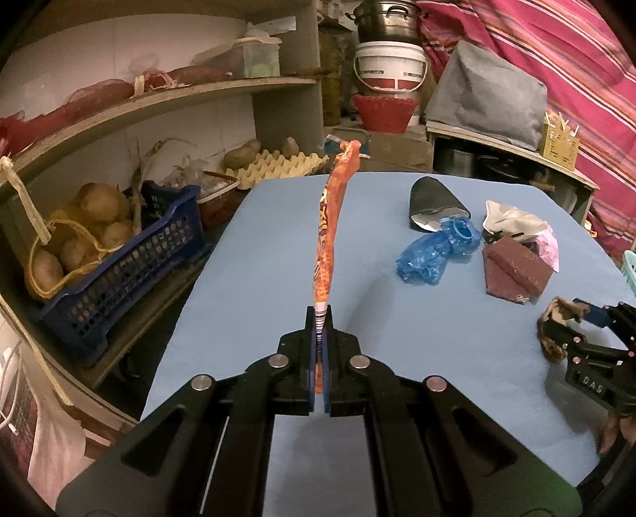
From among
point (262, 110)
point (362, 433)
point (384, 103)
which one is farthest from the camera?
point (262, 110)

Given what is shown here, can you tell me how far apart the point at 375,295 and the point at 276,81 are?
51.6 cm

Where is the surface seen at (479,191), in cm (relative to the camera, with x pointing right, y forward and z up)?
(32.1, 40.1, 12.3)

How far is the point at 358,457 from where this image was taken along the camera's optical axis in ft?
0.384

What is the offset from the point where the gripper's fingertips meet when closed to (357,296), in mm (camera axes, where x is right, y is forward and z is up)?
(38, 101, -6)

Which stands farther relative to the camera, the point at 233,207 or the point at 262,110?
the point at 262,110

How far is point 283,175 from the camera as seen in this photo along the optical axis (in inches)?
24.63

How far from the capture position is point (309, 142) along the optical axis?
76.1 cm

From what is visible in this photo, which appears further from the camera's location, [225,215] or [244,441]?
[225,215]

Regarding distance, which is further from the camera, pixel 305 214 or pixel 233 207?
pixel 233 207

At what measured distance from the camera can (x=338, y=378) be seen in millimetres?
73

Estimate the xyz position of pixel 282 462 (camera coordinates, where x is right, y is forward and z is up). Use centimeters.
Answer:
(-2.3, 11.6, -13.7)

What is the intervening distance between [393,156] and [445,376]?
68.2 cm

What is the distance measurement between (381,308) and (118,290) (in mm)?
355

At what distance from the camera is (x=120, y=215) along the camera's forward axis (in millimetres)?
317

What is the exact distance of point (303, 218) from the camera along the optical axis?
1.150 ft

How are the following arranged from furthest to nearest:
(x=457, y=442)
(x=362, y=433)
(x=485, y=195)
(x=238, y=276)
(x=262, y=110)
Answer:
(x=262, y=110) > (x=485, y=195) > (x=238, y=276) > (x=362, y=433) > (x=457, y=442)

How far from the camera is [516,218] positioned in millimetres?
242

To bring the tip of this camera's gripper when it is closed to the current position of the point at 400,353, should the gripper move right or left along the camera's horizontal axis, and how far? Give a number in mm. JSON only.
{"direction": "right", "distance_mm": 66}

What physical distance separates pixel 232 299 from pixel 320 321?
163mm

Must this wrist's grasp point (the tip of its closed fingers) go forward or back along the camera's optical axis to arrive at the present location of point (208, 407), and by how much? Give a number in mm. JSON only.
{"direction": "back", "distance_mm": 76}

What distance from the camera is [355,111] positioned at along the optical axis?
997 mm

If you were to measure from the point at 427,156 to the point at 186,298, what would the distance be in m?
0.714

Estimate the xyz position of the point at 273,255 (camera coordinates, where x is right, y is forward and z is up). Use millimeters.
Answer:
(-52, 289, -3)

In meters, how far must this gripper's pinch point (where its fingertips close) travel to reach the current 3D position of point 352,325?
0.086

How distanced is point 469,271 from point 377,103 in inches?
25.66

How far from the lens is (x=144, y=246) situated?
306 millimetres
